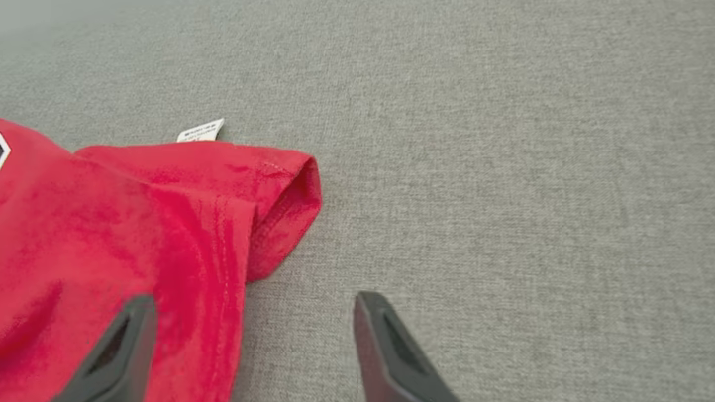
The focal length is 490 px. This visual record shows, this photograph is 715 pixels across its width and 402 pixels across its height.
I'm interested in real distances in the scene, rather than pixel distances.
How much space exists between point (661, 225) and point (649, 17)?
0.407 feet

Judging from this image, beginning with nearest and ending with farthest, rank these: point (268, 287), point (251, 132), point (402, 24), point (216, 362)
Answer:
point (216, 362), point (268, 287), point (251, 132), point (402, 24)

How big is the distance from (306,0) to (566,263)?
0.24m

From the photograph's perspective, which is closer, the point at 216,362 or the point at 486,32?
the point at 216,362

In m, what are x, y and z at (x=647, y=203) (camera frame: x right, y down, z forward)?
(0.096, 0.001, 0.188)

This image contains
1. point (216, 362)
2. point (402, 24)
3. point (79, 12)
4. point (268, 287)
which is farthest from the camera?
point (79, 12)

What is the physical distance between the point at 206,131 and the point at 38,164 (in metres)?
0.09

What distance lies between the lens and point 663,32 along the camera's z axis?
0.25 m

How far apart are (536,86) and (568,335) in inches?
4.55

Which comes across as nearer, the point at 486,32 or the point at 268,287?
the point at 268,287

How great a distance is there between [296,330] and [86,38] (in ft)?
1.04

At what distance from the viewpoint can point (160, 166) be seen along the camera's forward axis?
0.20m

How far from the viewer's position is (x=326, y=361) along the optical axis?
163 millimetres

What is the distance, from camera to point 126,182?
6.80 inches

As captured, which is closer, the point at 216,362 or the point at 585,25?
the point at 216,362

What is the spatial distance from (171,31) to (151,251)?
222 mm

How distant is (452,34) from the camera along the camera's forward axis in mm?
270

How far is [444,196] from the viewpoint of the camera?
199 mm

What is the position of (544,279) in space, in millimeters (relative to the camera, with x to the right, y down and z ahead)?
(59, 26, 174)

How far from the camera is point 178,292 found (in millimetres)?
165

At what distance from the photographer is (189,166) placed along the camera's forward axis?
0.20 metres

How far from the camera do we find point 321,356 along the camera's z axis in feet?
0.54

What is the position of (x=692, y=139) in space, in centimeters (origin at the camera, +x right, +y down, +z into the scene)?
(11.9, -2.2, 20.4)
